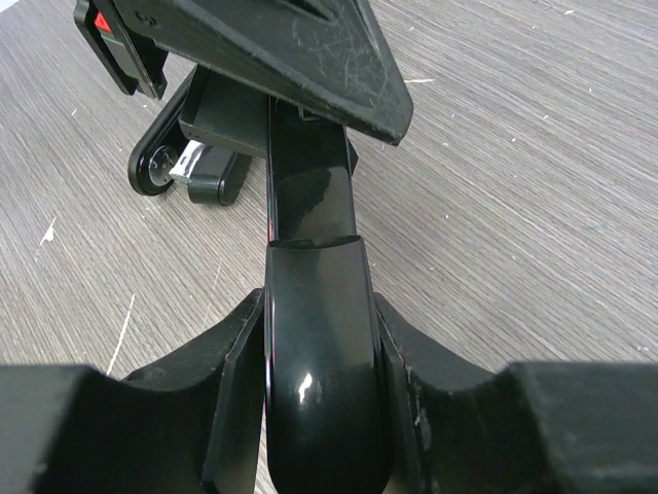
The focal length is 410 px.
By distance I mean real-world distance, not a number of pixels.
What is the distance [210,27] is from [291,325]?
0.236 feet

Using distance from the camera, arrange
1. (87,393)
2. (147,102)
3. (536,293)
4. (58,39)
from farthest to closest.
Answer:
(58,39)
(147,102)
(536,293)
(87,393)

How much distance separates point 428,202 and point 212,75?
144 mm

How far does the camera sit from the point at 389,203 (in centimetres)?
25.5

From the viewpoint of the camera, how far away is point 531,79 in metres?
0.274

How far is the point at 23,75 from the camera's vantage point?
38.5cm

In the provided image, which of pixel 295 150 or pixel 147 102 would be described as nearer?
pixel 295 150

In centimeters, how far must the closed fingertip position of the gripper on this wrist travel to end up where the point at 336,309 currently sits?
5.0

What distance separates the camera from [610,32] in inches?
10.98

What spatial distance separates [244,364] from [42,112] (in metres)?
0.381

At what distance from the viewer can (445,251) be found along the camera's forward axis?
235 millimetres

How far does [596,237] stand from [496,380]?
0.745 ft

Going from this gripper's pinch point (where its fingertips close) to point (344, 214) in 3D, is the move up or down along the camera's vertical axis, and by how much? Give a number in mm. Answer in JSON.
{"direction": "up", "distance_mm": 28}

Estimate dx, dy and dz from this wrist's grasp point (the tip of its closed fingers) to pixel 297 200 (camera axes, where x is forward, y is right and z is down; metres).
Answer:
(-0.035, -0.005, -0.032)

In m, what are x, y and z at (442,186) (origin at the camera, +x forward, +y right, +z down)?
(0.253, 0.075, -0.041)

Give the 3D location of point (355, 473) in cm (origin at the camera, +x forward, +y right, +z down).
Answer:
(8.7, 0.7, 4.8)

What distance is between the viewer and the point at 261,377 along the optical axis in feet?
0.377

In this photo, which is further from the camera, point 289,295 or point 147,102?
point 147,102

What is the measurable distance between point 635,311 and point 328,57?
0.202 metres

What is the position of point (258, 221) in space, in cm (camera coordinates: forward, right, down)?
(26.7, -4.3, -2.0)

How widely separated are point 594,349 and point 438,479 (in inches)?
7.12

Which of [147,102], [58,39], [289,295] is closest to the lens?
[289,295]

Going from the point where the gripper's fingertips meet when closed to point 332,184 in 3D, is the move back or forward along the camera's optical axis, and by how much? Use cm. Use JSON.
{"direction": "back", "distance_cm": 3.2}

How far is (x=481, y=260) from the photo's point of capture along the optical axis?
0.229 m

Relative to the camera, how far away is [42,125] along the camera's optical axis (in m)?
0.349

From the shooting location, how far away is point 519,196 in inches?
9.48
